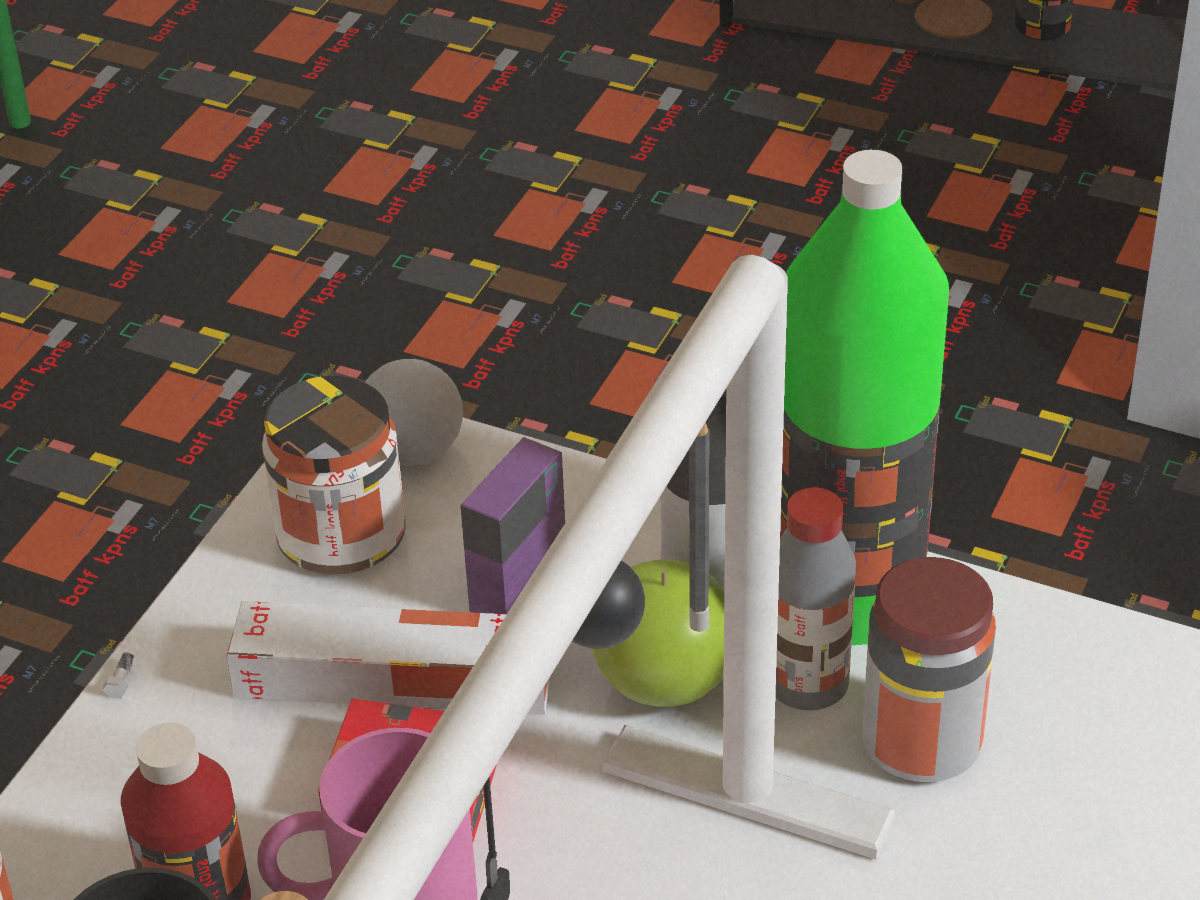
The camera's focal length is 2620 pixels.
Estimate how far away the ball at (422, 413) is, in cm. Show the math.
True size ≈ 6.4 cm
Opposite edges: (400, 360), (440, 455)
Size in pixels = √((440 - 400)² + (455 - 360)²) = 103 px
Depth = focal length · true size / size in pixels = 2620 · 6.4 / 103 = 162.8 cm
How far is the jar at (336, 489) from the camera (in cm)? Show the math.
True size ≈ 11.8 cm
Opposite edges: (320, 377), (348, 572)
Size in pixels = √((348 - 320)² + (572 - 377)²) = 197 px
Depth = focal length · true size / size in pixels = 2620 · 11.8 / 197 = 156.9 cm
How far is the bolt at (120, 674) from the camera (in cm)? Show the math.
True size ≈ 2.8 cm
Opposite edges: (110, 696), (131, 654)
Size in pixels = √((131 - 110)² + (696 - 654)²) = 47 px
Depth = focal length · true size / size in pixels = 2620 · 2.8 / 47 = 156.1 cm
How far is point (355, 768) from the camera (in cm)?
136.3
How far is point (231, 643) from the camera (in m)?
1.488
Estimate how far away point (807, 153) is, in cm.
331.0
